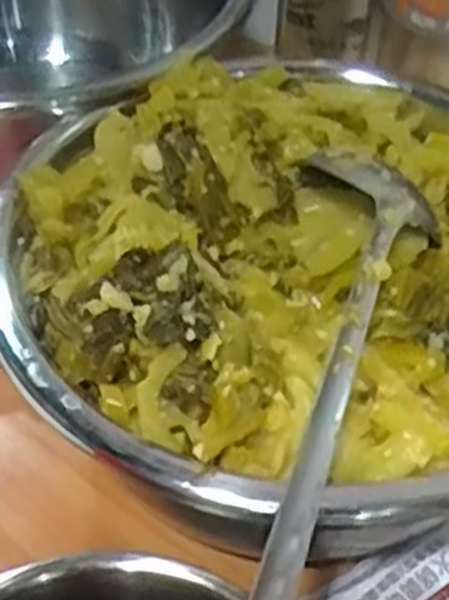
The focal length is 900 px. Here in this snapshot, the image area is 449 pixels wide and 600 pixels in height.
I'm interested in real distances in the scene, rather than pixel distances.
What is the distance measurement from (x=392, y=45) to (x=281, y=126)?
0.163 meters

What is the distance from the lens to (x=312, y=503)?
29.8cm

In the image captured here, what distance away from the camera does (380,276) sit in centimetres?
35.4

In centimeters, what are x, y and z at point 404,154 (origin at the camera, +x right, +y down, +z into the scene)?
(9.0, -7.3, 45.5)

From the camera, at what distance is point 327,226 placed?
0.398 m

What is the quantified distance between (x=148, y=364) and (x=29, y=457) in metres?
0.142

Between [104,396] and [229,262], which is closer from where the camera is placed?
[104,396]

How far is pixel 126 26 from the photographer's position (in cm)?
59.7

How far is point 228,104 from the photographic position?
416 millimetres

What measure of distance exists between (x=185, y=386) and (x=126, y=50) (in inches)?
13.70

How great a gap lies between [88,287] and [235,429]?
0.278 ft

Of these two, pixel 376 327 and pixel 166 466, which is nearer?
pixel 166 466

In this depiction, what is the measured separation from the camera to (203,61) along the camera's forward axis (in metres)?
0.456

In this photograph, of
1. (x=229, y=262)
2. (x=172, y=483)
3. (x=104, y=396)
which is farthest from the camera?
(x=229, y=262)

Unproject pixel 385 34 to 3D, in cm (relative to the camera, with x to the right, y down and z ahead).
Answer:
(9.7, -15.9, 54.5)

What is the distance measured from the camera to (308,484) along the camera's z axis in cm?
29.7

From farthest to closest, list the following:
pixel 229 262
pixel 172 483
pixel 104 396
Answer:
1. pixel 229 262
2. pixel 104 396
3. pixel 172 483

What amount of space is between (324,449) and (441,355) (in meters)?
0.083

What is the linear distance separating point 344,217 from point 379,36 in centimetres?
20.5

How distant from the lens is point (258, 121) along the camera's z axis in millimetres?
411

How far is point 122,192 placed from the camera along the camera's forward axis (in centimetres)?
37.6

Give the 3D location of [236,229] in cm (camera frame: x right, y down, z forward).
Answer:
(0.5, -3.0, 38.5)

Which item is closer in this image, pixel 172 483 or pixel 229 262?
pixel 172 483
